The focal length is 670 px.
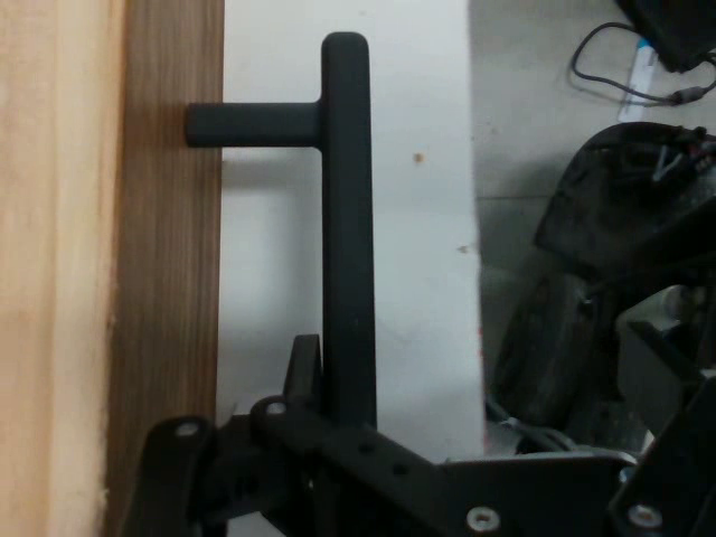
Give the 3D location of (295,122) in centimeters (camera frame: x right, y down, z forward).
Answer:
(-1.7, -4.0, 18.6)

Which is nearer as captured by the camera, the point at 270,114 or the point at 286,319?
the point at 270,114

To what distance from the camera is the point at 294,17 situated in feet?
0.886

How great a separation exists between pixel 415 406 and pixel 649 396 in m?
0.098

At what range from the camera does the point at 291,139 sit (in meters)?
0.186

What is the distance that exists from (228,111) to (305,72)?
3.36 inches

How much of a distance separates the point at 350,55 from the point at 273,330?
4.23 inches

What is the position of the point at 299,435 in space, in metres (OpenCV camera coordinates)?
(-0.011, 0.031, 0.124)

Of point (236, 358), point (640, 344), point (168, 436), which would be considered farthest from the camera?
point (236, 358)

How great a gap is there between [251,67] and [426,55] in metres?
0.069

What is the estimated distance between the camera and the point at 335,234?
0.551 ft

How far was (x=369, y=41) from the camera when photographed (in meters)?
0.270

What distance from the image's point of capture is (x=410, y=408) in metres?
0.246

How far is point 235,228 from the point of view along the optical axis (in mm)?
256

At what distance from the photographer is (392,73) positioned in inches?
10.53

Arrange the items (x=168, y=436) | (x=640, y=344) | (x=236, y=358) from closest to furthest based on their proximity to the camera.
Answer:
1. (x=168, y=436)
2. (x=640, y=344)
3. (x=236, y=358)

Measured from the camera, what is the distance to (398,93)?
266 mm

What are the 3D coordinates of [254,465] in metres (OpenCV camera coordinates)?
(-0.019, 0.037, 0.127)

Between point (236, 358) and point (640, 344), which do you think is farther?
point (236, 358)

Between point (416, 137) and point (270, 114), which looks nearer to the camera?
point (270, 114)

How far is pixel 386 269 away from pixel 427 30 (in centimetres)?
9.8

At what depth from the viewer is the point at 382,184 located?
260 mm
